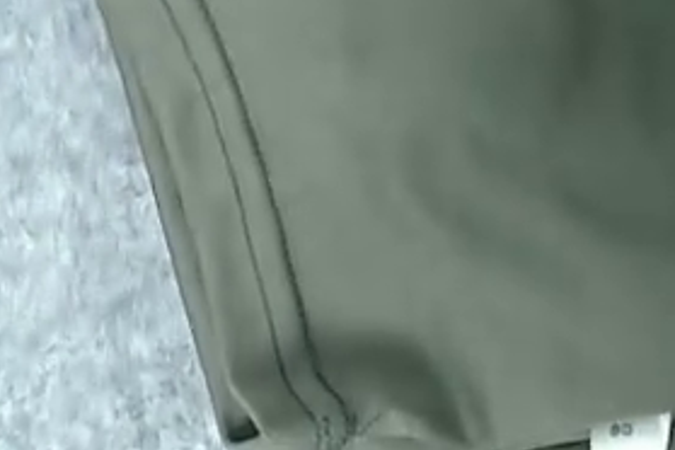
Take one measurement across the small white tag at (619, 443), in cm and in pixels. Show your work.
Real size: about 1.7 cm
Edge pixels: (589, 443), (668, 443)
Size in pixels = 668 - 589 = 79 px
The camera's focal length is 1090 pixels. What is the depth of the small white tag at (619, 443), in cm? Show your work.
Distance = focal length * real size / size in pixels = 1090 * 1.7 / 79 = 23.5 cm
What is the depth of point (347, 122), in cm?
23.3
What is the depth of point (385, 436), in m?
0.236
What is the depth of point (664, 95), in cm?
22.8
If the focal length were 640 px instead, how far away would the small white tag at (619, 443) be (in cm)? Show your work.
Distance = focal length * real size / size in pixels = 640 * 1.7 / 79 = 13.8 cm
